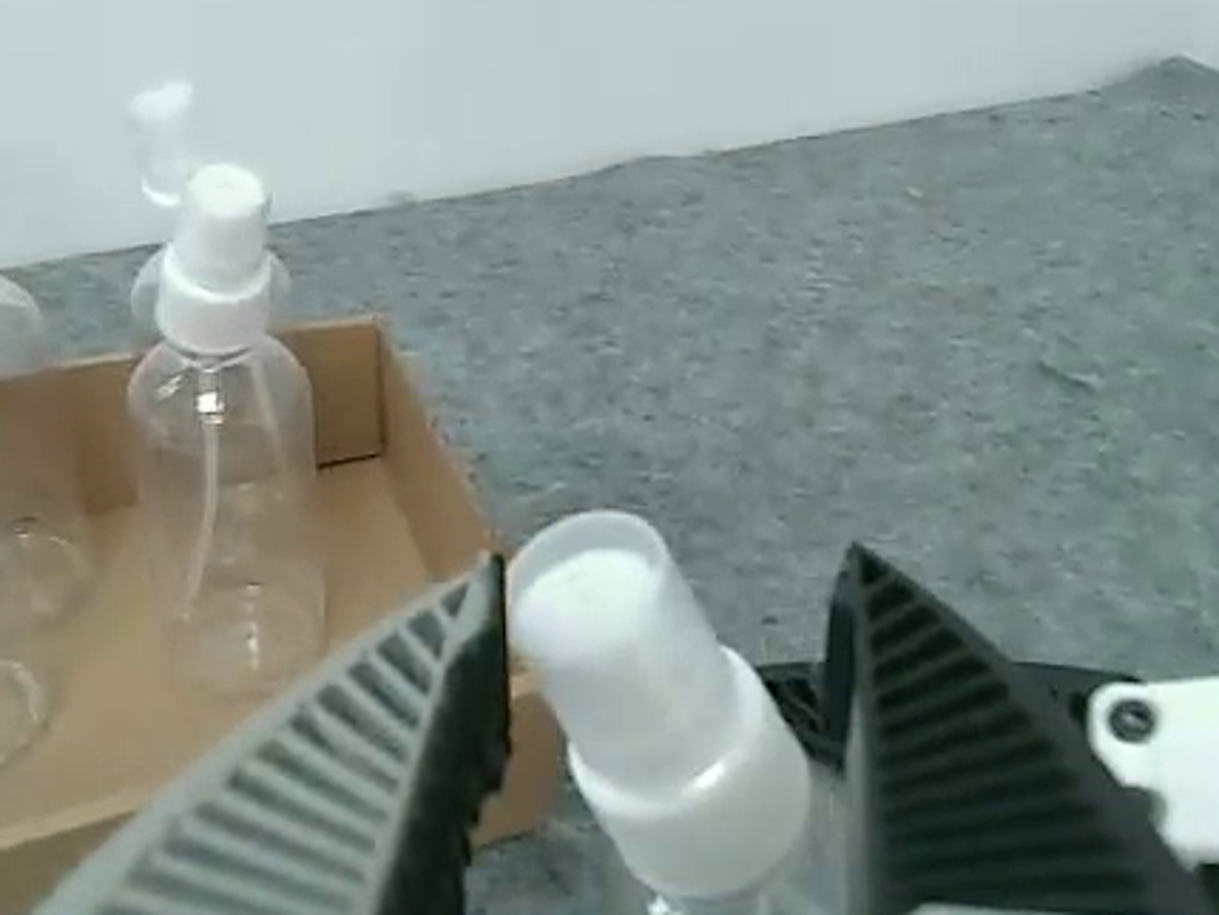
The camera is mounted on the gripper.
### The bottle seen at (223, 396) — how wide is it in reality?
The width across the bottle seen at (223, 396) works out to 4.0 centimetres.

### Camera-to-bottle seen at (223, 396) range?
The bottle seen at (223, 396) is at a depth of 29.1 centimetres.

